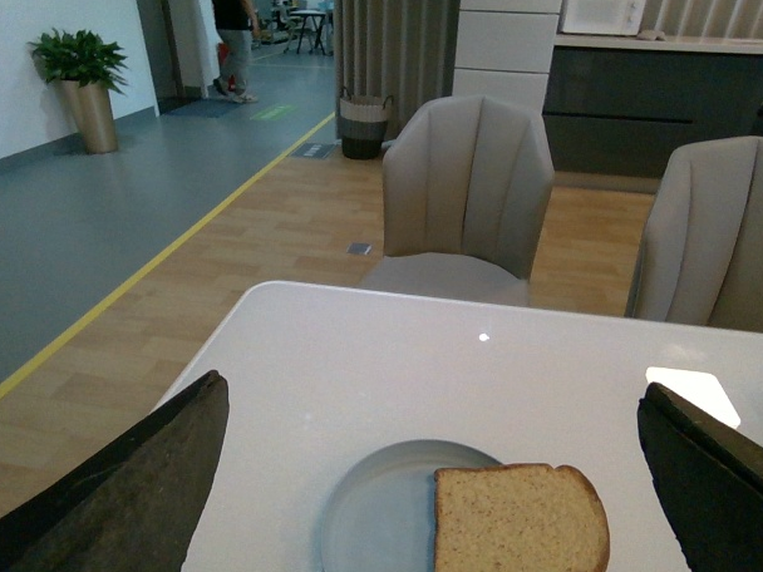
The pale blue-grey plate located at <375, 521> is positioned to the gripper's left.
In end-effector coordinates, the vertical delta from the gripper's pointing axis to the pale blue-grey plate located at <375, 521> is 33.8 centimetres down.
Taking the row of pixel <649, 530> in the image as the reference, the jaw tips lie above it.
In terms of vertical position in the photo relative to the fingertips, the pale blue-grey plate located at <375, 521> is further down.
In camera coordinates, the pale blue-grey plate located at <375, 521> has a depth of 45.1 centimetres.
